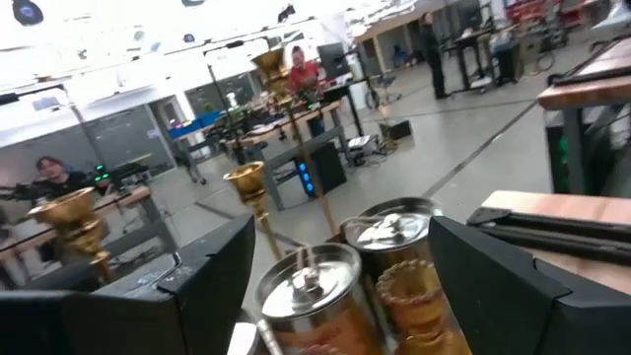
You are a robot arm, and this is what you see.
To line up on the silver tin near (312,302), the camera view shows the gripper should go down.
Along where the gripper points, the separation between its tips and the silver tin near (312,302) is sixty-six millimetres.
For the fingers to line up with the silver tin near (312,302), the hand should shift fourteen millimetres left.
